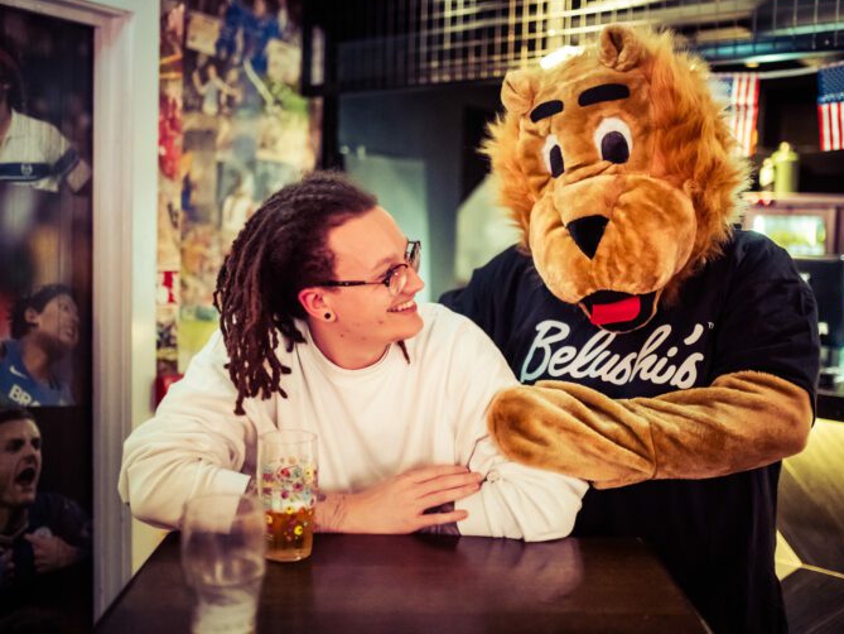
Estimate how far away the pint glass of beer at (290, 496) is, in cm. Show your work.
Edge pixels: (287, 430), (287, 562)
Real size ≈ 22.4 cm
Size in pixels = 562 − 430 = 132 px
Focal length ≈ 840 px
Distance = focal length × real size ÷ size in pixels = 840 × 22.4 ÷ 132 = 142.5 cm
